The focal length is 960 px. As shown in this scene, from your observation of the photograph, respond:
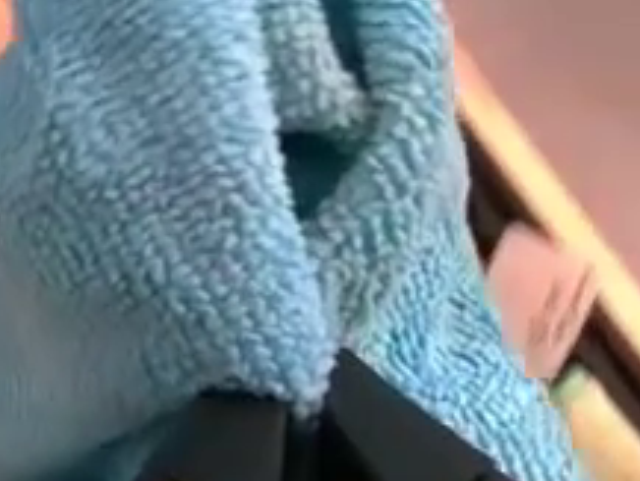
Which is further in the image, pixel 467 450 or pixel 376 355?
pixel 376 355

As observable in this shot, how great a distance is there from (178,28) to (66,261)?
0.026 metres

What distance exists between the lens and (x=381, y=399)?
0.091 m

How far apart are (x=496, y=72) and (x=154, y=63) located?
4.258 ft

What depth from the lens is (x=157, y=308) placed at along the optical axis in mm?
88

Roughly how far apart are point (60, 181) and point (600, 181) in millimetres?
1300

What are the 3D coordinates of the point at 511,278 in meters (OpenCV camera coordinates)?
(0.064, 0.013, 0.335)

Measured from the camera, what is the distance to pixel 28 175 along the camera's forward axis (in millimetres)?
95

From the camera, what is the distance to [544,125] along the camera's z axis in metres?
1.337

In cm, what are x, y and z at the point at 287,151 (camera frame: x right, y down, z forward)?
(-0.4, -1.0, 10.3)

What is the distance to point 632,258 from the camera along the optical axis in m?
1.306

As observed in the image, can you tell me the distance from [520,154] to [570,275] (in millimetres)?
54

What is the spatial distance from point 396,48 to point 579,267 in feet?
0.795

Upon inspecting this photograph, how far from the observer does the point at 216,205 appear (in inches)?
3.46

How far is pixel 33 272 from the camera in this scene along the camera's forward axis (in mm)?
95

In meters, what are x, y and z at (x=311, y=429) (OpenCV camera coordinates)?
(-0.001, 0.017, 0.089)

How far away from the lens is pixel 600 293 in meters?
0.339

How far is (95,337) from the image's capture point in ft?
0.300
